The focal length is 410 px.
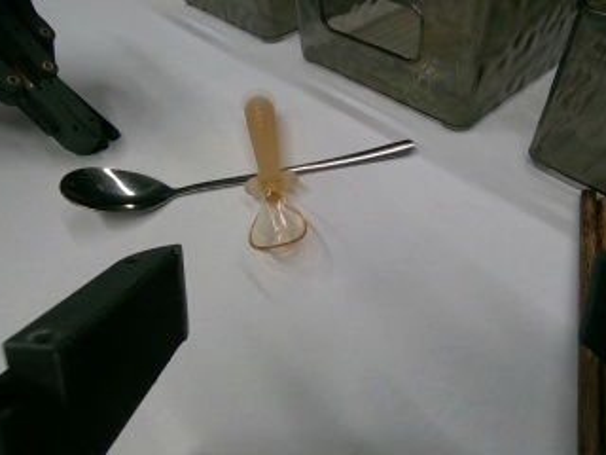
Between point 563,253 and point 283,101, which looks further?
point 283,101

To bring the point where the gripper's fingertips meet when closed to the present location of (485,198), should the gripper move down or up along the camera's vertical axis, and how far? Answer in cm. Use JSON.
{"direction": "up", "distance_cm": 2.1}

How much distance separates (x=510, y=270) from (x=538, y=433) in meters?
0.065

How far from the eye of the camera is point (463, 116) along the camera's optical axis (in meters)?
0.226

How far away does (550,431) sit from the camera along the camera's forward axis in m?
0.127

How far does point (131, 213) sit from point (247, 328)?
3.97 inches

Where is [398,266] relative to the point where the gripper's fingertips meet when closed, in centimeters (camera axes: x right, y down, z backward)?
(2.3, 1.0, -6.7)

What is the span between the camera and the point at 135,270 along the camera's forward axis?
0.078 metres

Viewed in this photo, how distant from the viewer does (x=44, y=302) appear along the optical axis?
194 mm

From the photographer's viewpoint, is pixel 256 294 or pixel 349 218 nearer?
pixel 256 294

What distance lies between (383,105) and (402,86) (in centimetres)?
1.8

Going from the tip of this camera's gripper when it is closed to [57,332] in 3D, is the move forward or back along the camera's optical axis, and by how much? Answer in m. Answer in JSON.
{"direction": "back", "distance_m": 0.052}

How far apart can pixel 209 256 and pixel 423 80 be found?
15.3 cm

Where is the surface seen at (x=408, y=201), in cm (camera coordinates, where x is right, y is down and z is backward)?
(5.3, -1.3, -20.2)

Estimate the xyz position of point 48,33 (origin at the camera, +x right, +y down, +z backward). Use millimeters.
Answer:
(-147, -113, -252)

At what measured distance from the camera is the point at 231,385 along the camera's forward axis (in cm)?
15.4

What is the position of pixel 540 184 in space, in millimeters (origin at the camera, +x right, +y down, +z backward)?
(120, -22, -197)

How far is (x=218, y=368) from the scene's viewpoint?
159 millimetres

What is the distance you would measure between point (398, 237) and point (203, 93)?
18.9cm

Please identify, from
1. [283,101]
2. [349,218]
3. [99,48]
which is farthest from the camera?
[99,48]

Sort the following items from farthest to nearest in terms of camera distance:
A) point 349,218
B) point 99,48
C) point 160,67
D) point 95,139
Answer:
point 99,48 > point 160,67 > point 95,139 > point 349,218

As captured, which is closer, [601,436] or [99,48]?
[601,436]

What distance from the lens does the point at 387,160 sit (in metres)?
0.225

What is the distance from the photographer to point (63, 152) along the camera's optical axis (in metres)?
0.273

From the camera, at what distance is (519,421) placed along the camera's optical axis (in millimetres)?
130

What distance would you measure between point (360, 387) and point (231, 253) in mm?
87

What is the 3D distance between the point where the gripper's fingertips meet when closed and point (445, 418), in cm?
6.9
